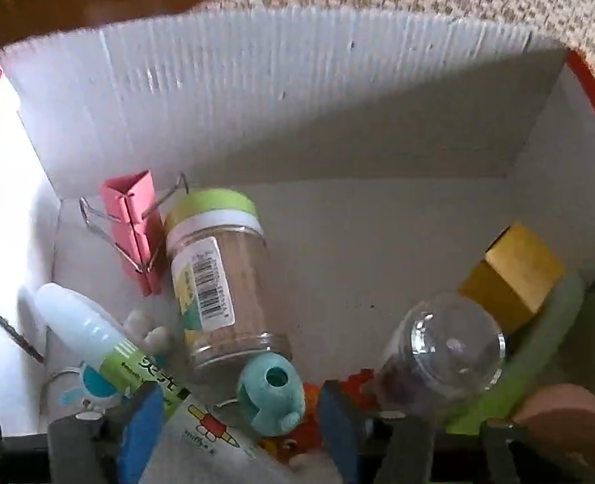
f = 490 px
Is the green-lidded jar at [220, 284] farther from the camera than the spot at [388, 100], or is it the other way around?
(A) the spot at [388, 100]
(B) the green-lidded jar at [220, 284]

A

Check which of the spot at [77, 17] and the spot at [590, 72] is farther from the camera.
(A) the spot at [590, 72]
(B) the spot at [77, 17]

B

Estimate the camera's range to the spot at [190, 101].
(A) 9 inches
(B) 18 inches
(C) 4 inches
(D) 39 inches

A

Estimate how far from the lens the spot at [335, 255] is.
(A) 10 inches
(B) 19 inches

A

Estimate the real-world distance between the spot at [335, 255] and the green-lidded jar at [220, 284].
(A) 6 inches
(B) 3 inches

B

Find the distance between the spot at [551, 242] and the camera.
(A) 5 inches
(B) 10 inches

B

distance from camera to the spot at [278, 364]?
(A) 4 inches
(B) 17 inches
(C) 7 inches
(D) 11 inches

C

